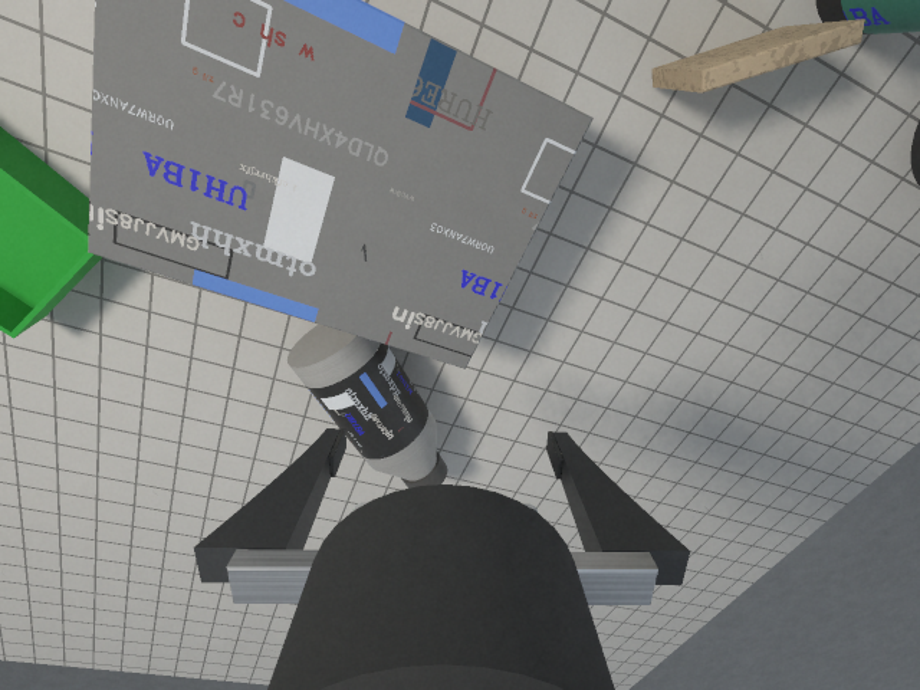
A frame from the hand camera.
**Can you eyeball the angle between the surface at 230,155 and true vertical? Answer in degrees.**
90 degrees.

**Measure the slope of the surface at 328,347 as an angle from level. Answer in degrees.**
90 degrees.

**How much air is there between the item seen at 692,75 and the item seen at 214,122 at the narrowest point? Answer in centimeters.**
4.7 centimetres.

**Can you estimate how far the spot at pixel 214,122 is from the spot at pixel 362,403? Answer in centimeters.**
14.4 centimetres.

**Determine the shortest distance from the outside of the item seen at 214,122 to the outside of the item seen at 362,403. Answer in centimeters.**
0.6 centimetres.

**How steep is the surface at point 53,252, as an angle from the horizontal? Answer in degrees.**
0 degrees.

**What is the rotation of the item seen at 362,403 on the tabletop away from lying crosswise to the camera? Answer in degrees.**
66 degrees.

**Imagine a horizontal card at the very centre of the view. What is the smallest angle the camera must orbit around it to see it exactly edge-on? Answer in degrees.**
58 degrees.

